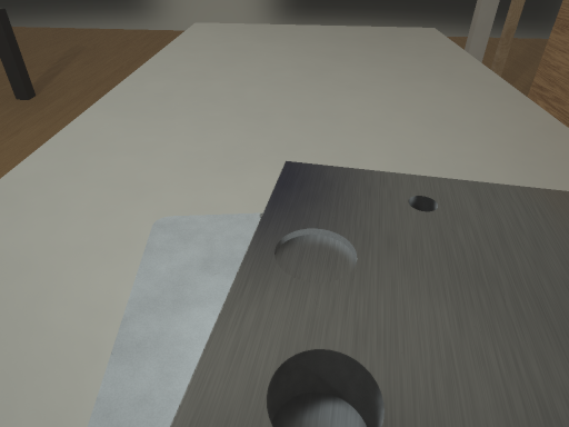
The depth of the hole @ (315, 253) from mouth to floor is 0.4 cm.
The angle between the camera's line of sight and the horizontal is 35 degrees.
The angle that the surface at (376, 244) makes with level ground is 0 degrees.
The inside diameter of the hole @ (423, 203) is 1.5 cm.
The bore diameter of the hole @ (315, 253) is 3.5 cm.
